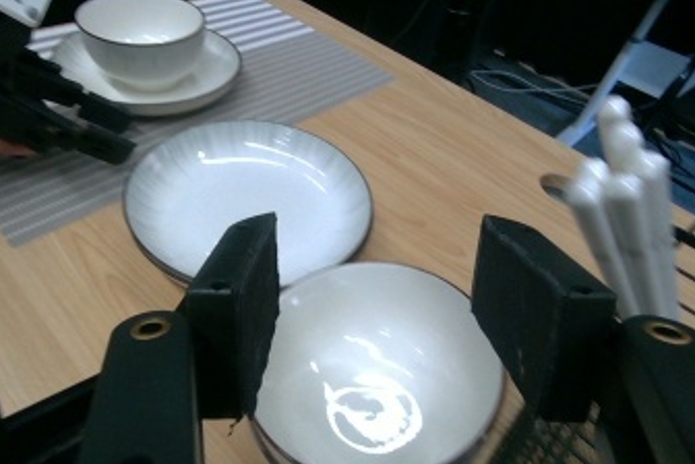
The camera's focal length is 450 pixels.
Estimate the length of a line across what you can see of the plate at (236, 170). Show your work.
True span ≈ 17.7 cm
Edge pixels: (124, 197), (370, 207)
Span in pixels = sqrt((370 - 124)^2 + (207 - 197)^2) = 246 px
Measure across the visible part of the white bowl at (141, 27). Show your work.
True span ≈ 10.0 cm
Edge pixels: (85, 41), (203, 41)
Span in pixels = 203 - 85 = 118 px
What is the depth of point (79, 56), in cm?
45.6
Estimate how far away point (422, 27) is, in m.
1.541
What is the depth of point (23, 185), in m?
0.352
